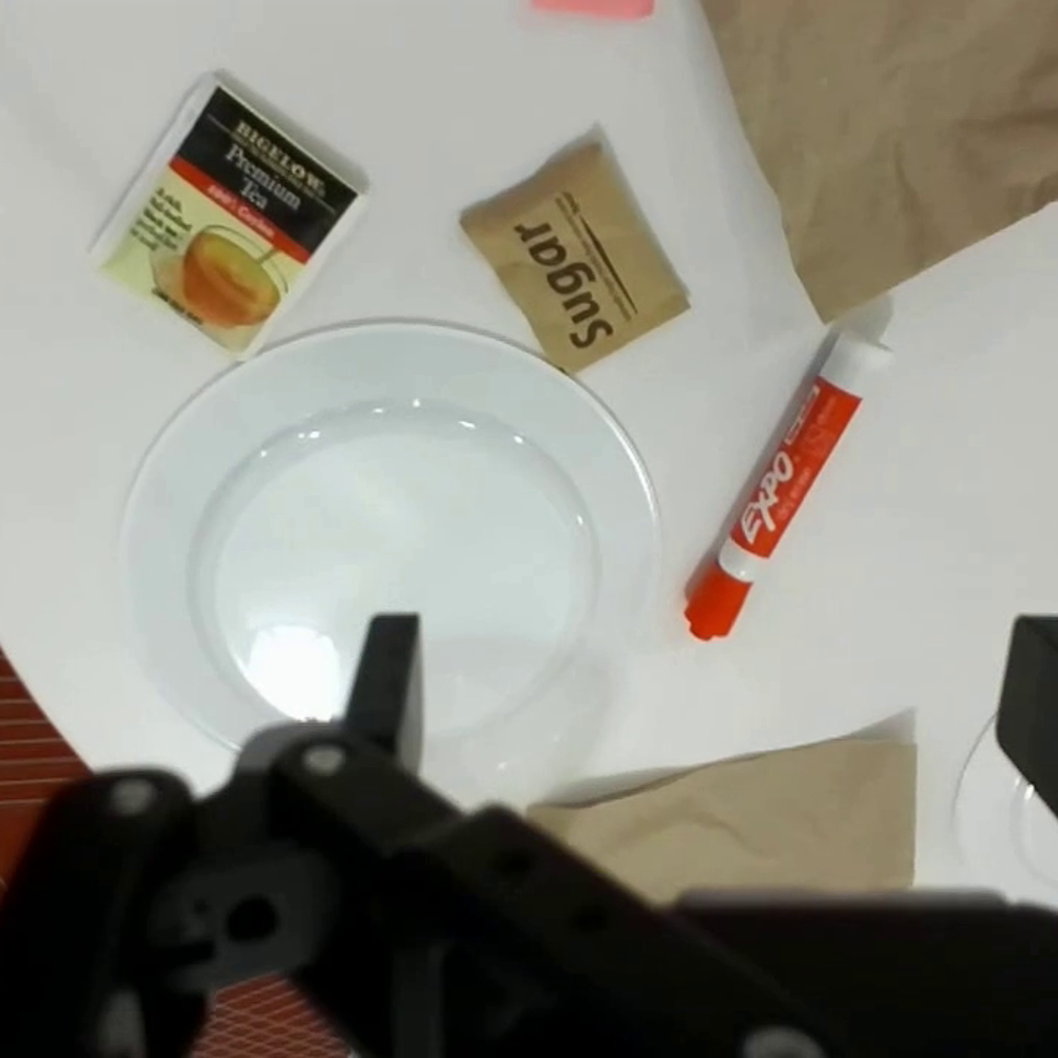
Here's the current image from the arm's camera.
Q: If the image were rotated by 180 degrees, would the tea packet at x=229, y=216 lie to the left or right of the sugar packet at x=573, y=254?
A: right
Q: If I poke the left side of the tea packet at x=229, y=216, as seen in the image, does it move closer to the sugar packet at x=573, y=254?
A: yes
